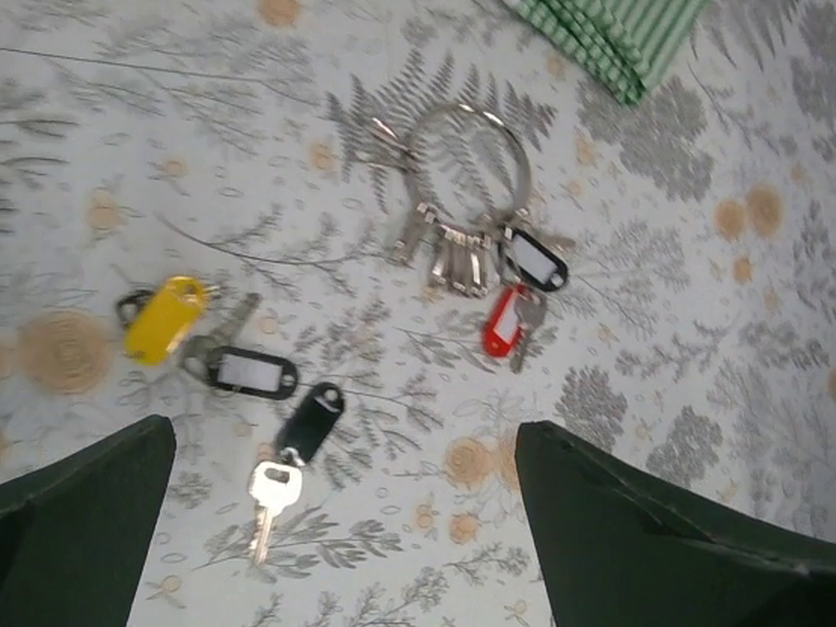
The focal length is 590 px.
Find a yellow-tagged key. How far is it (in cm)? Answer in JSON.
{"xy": [157, 331], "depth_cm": 27.8}
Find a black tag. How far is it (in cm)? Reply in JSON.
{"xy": [317, 411], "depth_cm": 30.9}
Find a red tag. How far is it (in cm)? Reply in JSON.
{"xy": [501, 334], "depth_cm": 35.3}
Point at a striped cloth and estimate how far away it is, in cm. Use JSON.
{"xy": [622, 33], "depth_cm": 35.7}
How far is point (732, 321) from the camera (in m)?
0.432
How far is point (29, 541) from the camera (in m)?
0.084
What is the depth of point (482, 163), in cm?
35.4
